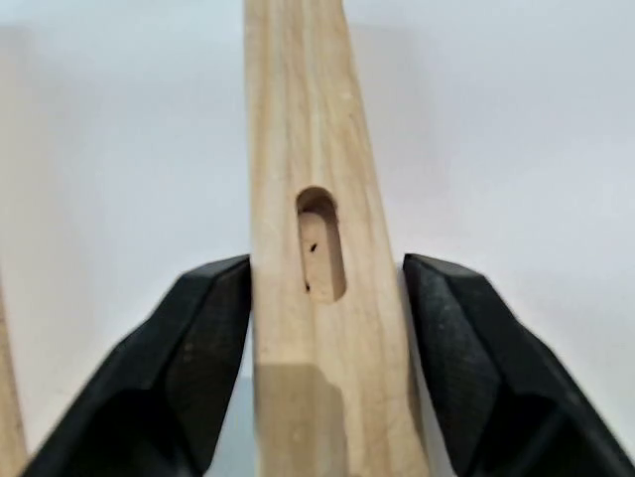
(1) How far does the camera sit from the point at x=194, y=281? Report lengths in inches. Answer in JSON.
Solution: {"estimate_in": 2.8}
(2) what depth is the point at x=463, y=278 at
Report lengths in inches. Answer in JSON.
Solution: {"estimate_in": 2.7}
(3) Is the camera closer to the point at x=405, y=455 than to the point at x=332, y=67? Answer in JSON.
Solution: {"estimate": true}
(4) Work out how far the point at x=335, y=41 is from the camera's viewpoint. Report lengths in inches. Answer in JSON.
Solution: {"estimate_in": 4.2}
(5) Tell me if the point at x=280, y=206 is nearer to the camera than 1.4 inches. Answer in JSON.
Solution: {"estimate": false}
(6) What's the depth to the point at x=404, y=456? Report lengths in inches. Answer in JSON.
Solution: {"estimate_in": 2.7}
(7) What's the 3D distance the point at x=404, y=456 to the point at x=332, y=67? Report lengths in inches. Answer in JSON.
Solution: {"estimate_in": 4.6}
